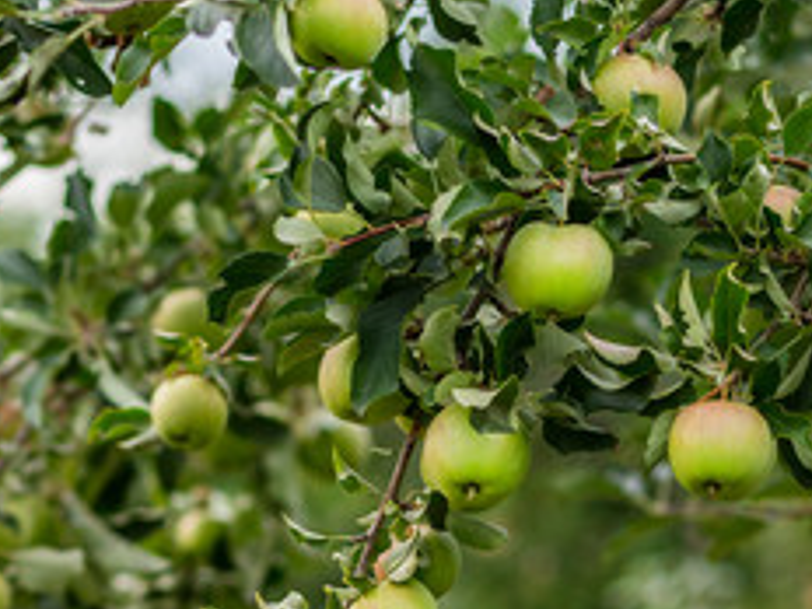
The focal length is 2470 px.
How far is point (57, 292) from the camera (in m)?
1.75
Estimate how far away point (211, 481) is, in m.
1.88
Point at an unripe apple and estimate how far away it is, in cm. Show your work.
Pixel: (722, 449)
Edges: (670, 439), (775, 460)
Size in the image = sqrt((775 - 670)**2 + (460 - 439)**2) = 107 px
Actual size ~ 5.7 cm
Depth = focal length * actual size / size in the image = 2470 * 5.7 / 107 = 131.6 cm
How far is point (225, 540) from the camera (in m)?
1.85
